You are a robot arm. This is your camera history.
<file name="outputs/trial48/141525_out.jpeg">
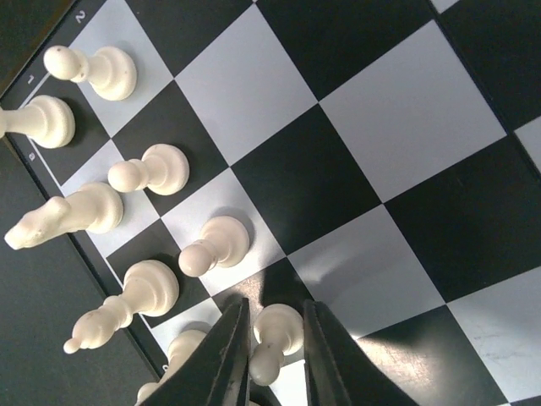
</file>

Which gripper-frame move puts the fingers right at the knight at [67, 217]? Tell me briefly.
6.2 cm to the left, 2.5 cm up and 1.4 cm forward to get there.
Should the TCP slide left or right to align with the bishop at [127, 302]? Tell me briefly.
It's left for the bishop at [127, 302].
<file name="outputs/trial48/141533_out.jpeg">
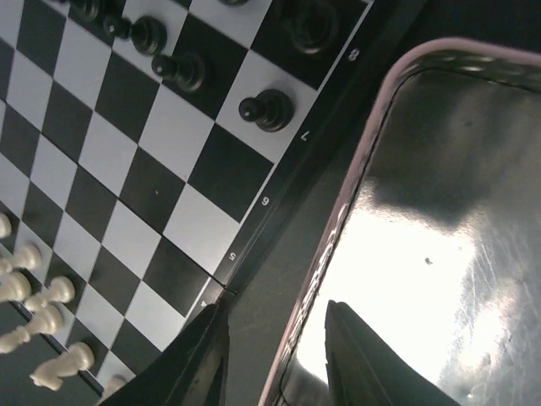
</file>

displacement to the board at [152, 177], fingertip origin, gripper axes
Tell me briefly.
Travel 5.9 cm to the left, 1.4 cm up and 7.4 cm forward.
